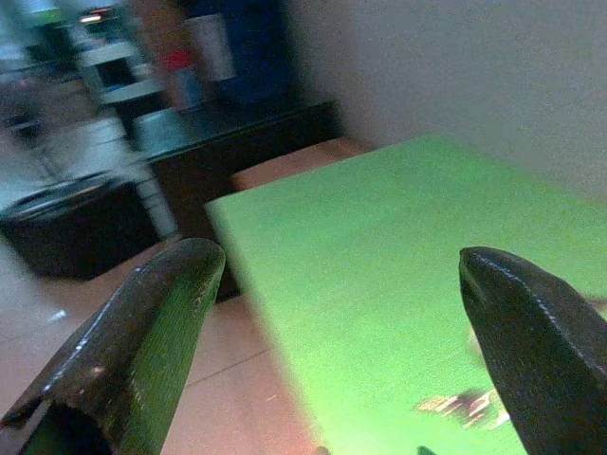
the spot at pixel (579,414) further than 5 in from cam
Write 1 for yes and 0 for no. 0
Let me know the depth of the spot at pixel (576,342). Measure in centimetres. 6.2 cm.
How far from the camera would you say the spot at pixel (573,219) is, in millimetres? 470 mm.
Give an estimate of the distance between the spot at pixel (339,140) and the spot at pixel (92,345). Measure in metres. 1.014 m.
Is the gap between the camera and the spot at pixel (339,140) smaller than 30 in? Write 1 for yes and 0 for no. 0
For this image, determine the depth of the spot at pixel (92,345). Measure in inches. 2.4 in.
